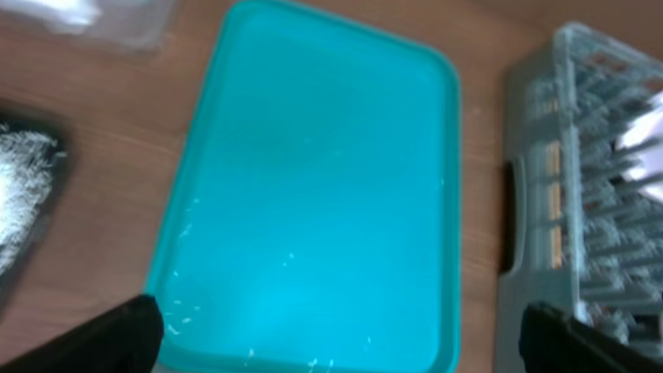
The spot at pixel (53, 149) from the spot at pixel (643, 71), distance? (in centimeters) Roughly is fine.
Best guess: 71 cm.

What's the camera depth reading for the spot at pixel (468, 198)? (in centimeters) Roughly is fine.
46 cm from the camera.

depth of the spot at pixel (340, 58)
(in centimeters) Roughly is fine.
47 cm.

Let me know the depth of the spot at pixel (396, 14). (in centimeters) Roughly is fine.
That's 53 cm.

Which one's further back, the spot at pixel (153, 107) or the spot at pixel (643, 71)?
That's the spot at pixel (643, 71).

